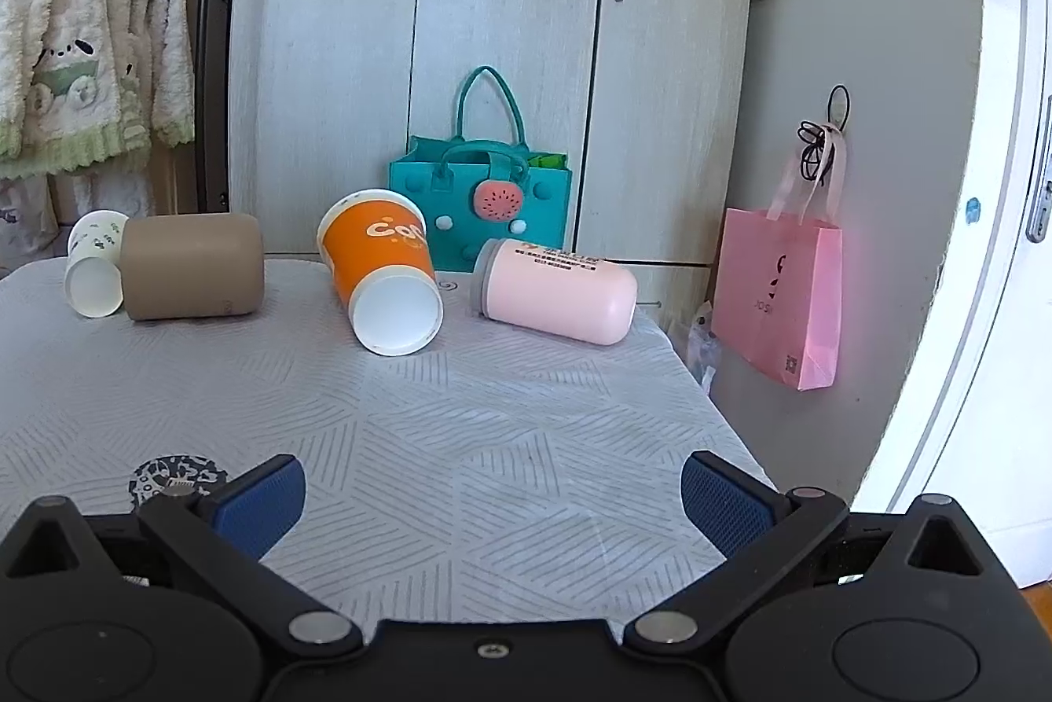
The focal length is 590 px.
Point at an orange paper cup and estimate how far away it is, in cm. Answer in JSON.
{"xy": [372, 237], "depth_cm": 38.9}
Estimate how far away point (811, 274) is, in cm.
77.8
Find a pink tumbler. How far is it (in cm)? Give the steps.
Position in the image: (533, 287)
Edge pixels: (475, 273), (634, 310)
Size in the image = sqrt((634 - 475)^2 + (310 - 273)^2) = 163 px
Actual size ≈ 11.6 cm
Depth = focal length * actual size / size in the image = 590 * 11.6 / 163 = 42.0 cm
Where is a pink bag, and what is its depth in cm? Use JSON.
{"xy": [778, 284], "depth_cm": 88.5}
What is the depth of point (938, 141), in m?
0.584
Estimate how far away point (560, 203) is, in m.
0.934
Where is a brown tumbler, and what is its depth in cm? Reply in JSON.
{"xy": [185, 266], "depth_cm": 35.6}
